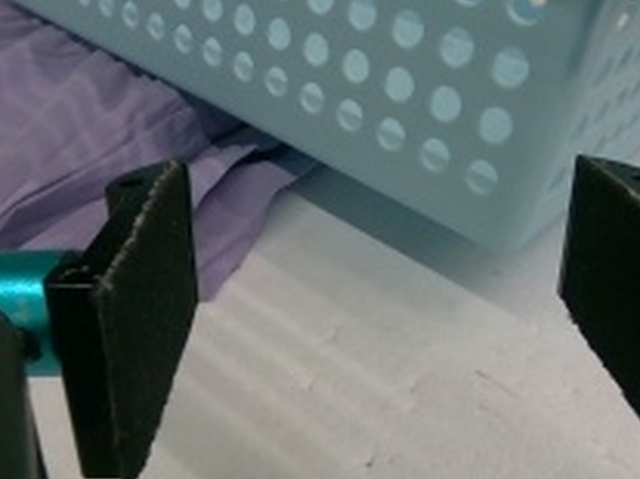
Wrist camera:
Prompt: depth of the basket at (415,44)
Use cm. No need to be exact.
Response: 18 centimeters

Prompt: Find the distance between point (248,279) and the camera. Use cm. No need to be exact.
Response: 22 centimeters

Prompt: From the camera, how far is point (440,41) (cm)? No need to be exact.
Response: 17 centimeters

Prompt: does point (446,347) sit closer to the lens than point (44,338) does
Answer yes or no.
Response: No

